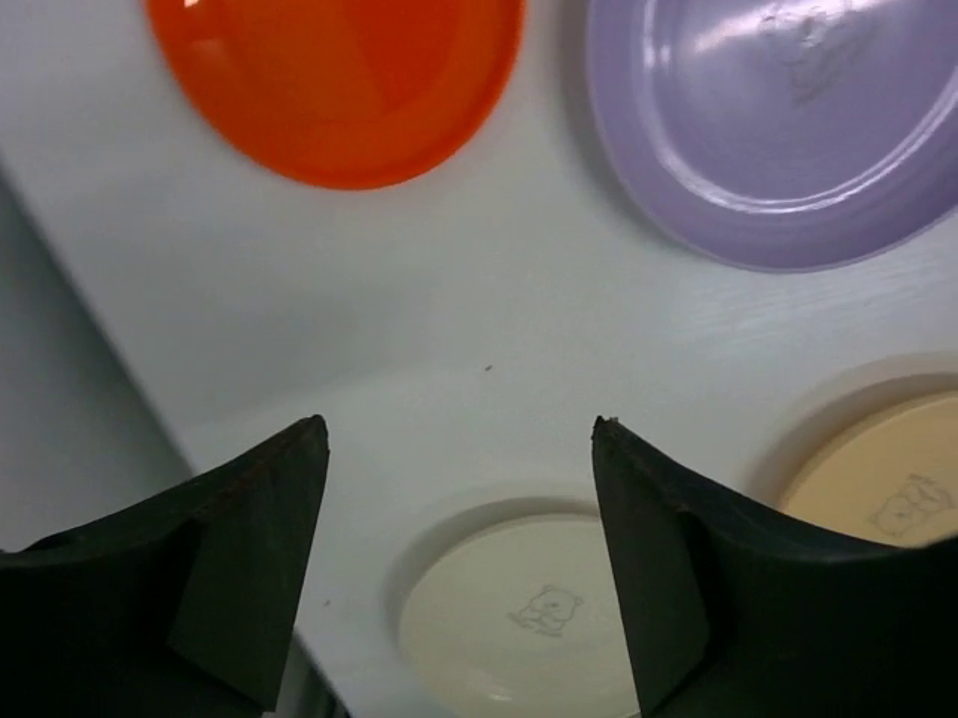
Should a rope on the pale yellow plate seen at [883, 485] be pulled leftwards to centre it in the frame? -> yes
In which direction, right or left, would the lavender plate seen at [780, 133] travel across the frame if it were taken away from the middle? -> right
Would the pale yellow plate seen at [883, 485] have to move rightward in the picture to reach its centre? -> no
